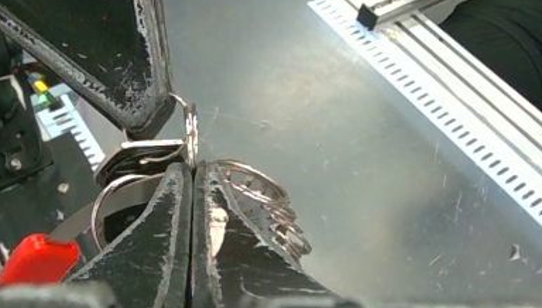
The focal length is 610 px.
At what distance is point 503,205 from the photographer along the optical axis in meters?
0.654

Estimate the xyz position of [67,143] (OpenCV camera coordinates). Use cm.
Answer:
(-21.1, -1.1, 60.9)

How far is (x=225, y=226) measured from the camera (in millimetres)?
101

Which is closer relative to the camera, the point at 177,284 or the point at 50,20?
the point at 177,284

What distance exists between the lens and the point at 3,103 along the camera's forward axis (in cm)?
57.9

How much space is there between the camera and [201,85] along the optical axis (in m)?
0.683

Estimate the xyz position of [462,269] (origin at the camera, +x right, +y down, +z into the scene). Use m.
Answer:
(0.175, 0.105, 0.604)

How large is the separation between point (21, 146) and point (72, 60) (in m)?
0.480

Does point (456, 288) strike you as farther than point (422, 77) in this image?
No

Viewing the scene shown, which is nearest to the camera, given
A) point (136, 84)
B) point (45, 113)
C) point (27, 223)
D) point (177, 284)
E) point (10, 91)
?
point (177, 284)

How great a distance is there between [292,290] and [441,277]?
1.796 ft

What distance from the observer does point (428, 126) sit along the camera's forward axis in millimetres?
703

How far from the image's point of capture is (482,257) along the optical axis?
614mm

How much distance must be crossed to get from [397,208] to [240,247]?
1.821ft

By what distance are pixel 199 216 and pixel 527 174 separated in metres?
0.641

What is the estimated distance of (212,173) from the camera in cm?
13.1

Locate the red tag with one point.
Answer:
(41, 260)

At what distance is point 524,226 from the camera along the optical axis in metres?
0.643
